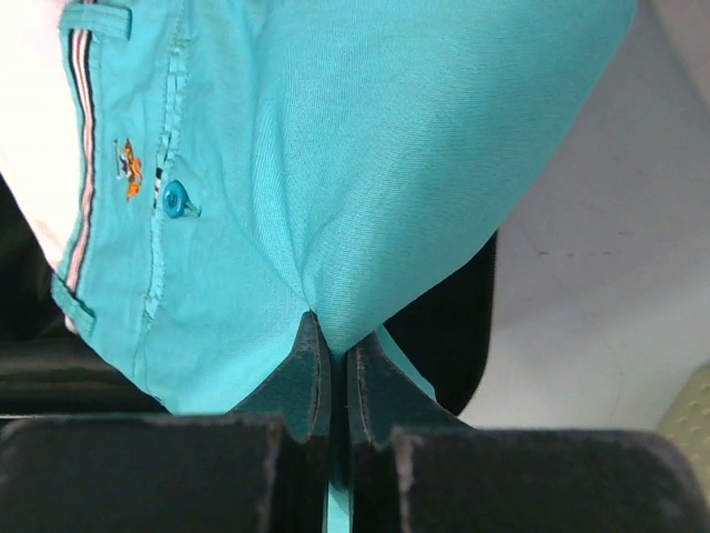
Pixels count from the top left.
camera range to the surface at column 254, row 235:
0.166 metres
camera-to-surface at column 705, row 327 distance:
0.364 metres
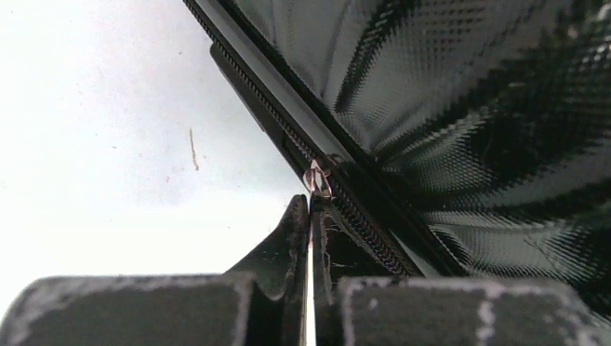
camera range to the surface at column 314, row 48:
0.088 metres
camera-to-surface at column 91, row 131 distance:
0.248 metres
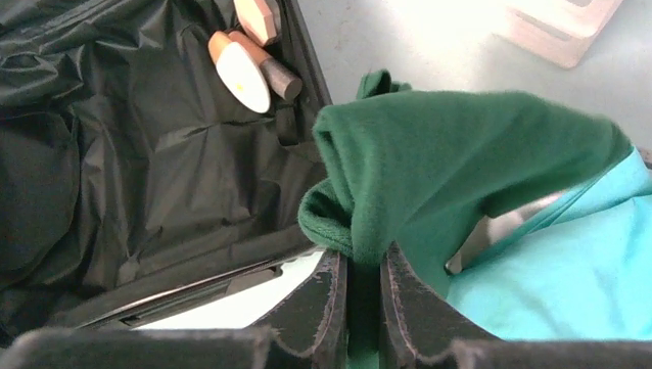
camera range to the surface at column 55, row 364:
0.035 metres
camera-to-surface at column 163, row 166 distance:
0.549 metres
